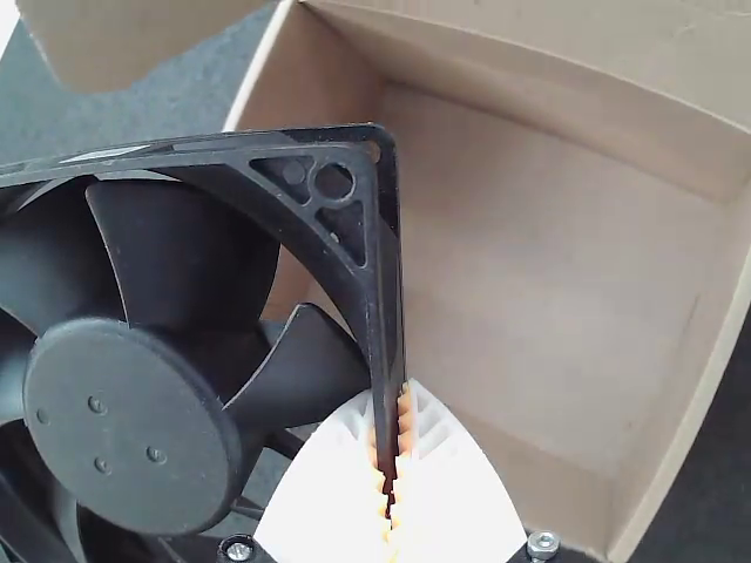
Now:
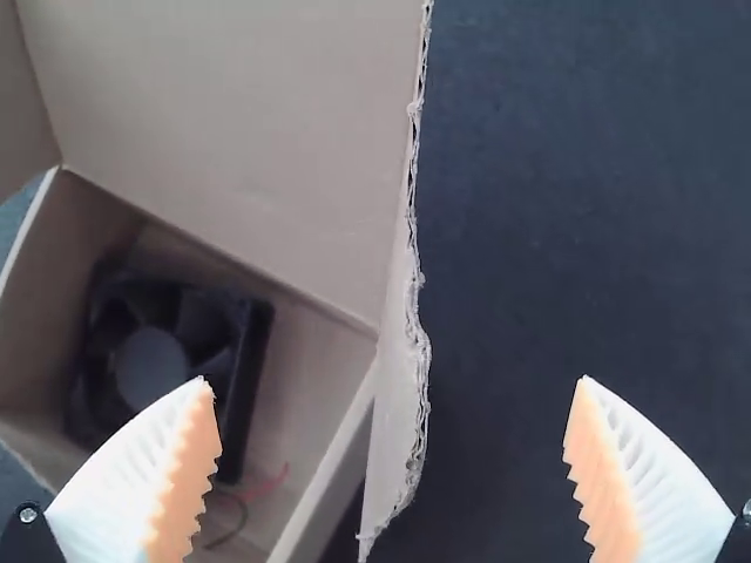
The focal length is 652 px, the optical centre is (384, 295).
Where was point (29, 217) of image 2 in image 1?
[255, 64]
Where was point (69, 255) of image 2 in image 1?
[305, 117]
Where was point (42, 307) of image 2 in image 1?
hidden
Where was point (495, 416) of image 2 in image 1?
out of view
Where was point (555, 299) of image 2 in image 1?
out of view
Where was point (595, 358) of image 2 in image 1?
out of view
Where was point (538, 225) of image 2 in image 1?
out of view
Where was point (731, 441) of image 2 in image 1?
out of view
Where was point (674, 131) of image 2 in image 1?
out of view
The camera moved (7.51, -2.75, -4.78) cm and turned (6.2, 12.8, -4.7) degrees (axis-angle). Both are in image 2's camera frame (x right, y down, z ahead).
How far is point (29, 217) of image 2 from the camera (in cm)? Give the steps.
In image 1: (255, 64)
Lens distortion: too large to triangulate
Estimated depth ≈ 24.7 cm
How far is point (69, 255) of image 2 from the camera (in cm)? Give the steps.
In image 1: (305, 117)
Lens distortion: too large to triangulate
Estimated depth ≈ 28.1 cm
